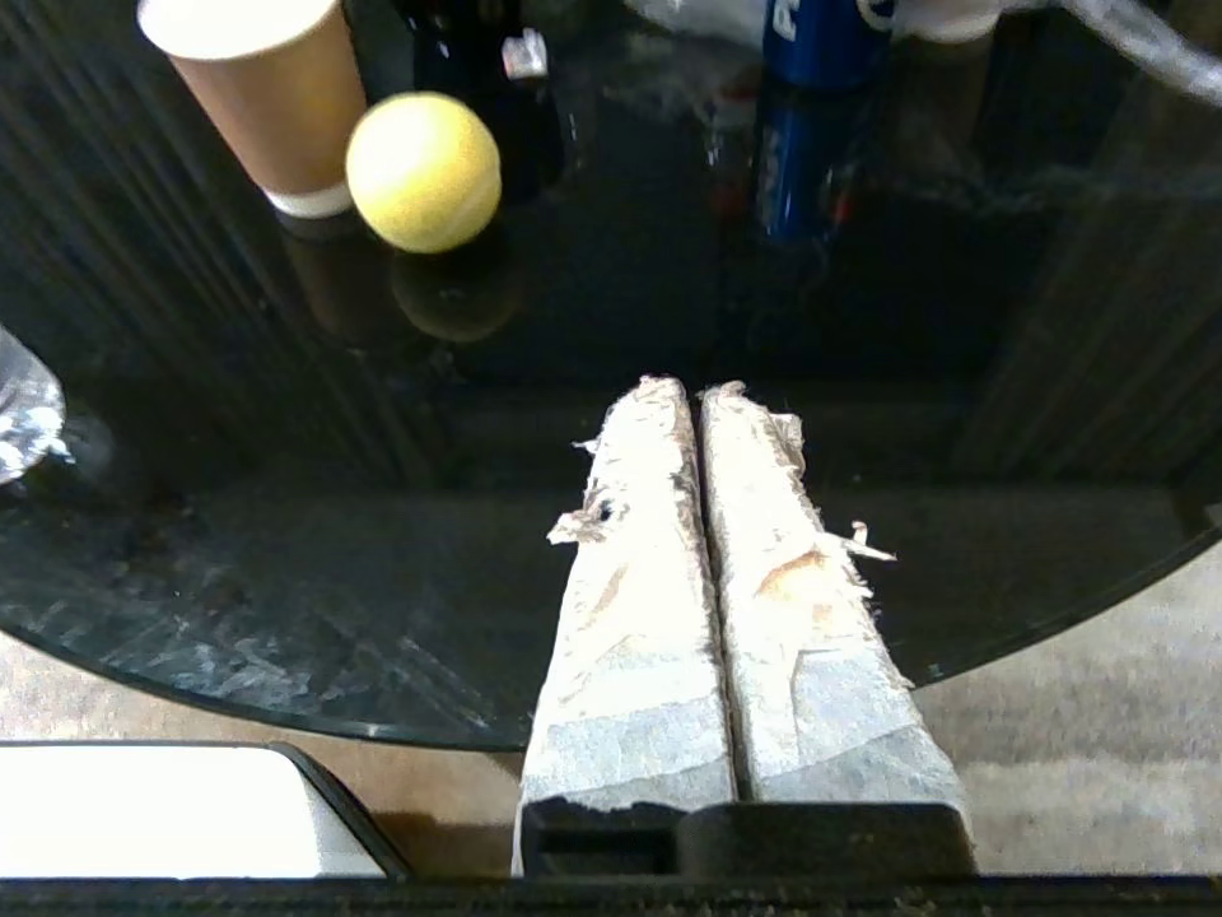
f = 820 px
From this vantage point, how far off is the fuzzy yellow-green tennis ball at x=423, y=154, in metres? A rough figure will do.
0.34 metres
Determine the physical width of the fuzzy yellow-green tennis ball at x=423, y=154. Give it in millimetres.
65 millimetres
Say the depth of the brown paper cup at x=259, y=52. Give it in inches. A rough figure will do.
13 inches
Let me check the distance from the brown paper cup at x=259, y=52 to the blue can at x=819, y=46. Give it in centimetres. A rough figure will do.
26 centimetres
